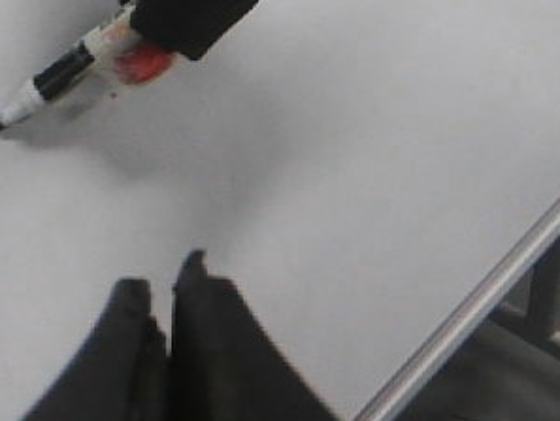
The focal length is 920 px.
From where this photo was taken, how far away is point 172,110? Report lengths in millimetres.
About 433 millimeters from the camera.
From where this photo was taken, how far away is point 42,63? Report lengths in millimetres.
About 393 millimeters from the camera.
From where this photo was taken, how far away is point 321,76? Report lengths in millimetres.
About 480 millimeters from the camera.
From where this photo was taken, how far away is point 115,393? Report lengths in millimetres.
About 91 millimeters from the camera.
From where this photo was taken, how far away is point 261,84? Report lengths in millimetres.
About 460 millimeters from the camera.
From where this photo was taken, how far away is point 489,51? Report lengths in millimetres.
About 549 millimeters from the camera.
